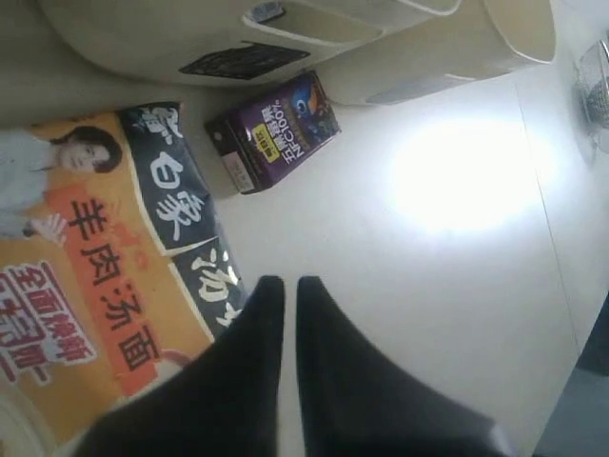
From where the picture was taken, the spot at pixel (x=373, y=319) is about 0.381 meters away.
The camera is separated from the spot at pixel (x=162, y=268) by 0.211 meters.
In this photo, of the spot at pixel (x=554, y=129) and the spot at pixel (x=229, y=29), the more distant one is the spot at pixel (x=554, y=129).
